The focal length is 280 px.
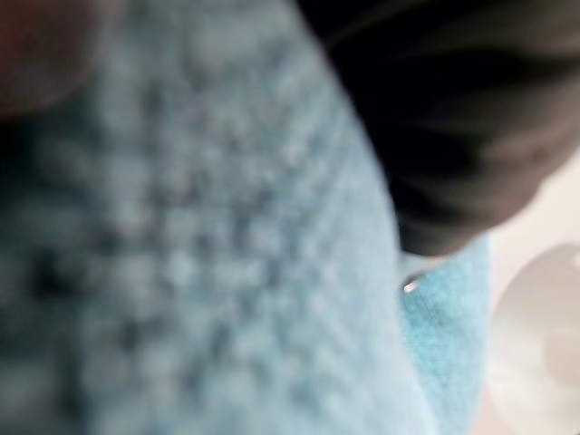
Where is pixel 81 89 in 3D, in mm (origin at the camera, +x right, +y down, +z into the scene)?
(-39, -26, 51)

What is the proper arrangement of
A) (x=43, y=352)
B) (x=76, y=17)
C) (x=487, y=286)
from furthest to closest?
(x=487, y=286) > (x=76, y=17) > (x=43, y=352)

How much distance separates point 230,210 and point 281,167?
1.2cm

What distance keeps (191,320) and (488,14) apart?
7.0cm

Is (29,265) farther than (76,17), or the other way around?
(76,17)

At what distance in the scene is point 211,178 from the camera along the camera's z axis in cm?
4.5

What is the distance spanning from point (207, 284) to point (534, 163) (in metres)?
0.069

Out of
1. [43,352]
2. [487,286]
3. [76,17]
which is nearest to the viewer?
[43,352]

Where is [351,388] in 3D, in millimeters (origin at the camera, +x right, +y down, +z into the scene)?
(10, 27, 50)

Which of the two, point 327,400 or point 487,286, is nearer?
point 327,400

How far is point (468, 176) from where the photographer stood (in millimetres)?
60

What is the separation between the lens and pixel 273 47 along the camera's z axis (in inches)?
1.72

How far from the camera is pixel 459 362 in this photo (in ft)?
0.296

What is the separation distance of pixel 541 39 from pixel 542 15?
30 mm

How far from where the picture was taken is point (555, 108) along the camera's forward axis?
0.162 ft

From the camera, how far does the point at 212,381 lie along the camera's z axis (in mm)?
53

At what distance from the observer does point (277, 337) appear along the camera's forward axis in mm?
46

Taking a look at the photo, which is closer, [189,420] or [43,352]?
[43,352]

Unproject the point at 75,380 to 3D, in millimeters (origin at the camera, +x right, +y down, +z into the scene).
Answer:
(-28, 19, 37)

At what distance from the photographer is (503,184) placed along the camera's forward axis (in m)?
0.061

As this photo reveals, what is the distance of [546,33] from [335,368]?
0.062 meters

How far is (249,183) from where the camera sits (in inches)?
1.87
